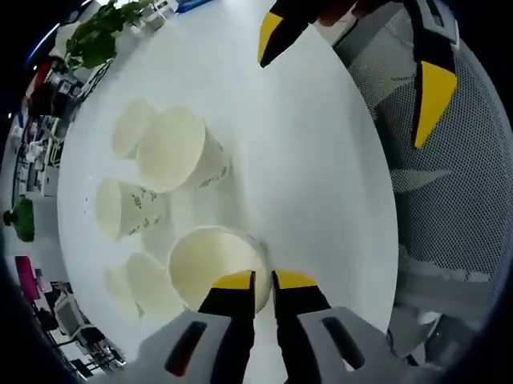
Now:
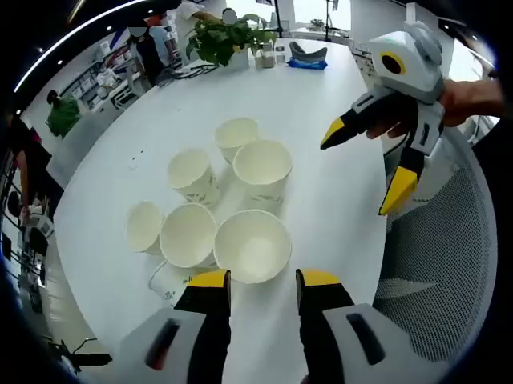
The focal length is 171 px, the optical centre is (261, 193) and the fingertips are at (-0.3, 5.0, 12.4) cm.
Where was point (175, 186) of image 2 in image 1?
[111, 237]
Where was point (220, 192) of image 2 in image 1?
[162, 198]
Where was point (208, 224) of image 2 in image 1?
[158, 272]
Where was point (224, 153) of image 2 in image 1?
[131, 160]
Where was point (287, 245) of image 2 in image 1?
[252, 247]
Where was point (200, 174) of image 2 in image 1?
[120, 211]
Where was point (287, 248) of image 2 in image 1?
[254, 249]
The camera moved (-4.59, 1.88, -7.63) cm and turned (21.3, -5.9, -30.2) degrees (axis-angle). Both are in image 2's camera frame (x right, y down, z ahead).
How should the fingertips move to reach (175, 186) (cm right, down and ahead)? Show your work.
In image 1: (111, 237)
Lens distortion: too large to triangulate
Depth: about 21.1 cm
Right of the camera: about -11.7 cm
Down from the camera: about -1.0 cm
Offset = (right, down, depth) - fingertips = (-11.7, -1.0, 21.1) - (-0.3, 5.0, 12.4) = (-11.4, -6.0, 8.7) cm
Would the fingertips close on that exact spot? no
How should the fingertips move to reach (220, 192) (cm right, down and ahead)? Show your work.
In image 1: (162, 198)
Lens distortion: too large to triangulate
Depth: about 28.2 cm
Right of the camera: about -7.0 cm
Down from the camera: about -0.3 cm
Offset = (right, down, depth) - fingertips = (-7.0, -0.3, 28.2) - (-0.3, 5.0, 12.4) = (-6.7, -5.3, 15.8) cm
Would the fingertips close on that exact spot? no
